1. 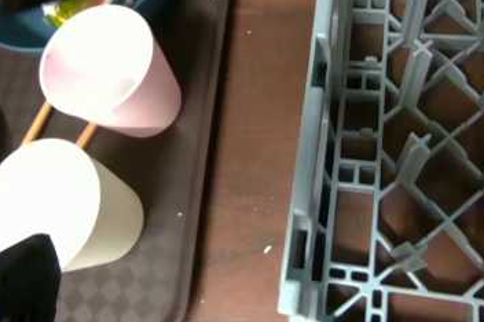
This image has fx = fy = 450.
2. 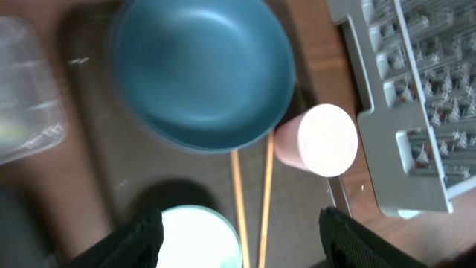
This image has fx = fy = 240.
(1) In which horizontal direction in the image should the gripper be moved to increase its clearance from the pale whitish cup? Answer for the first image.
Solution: right
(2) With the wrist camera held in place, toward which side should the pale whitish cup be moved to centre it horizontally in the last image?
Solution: left
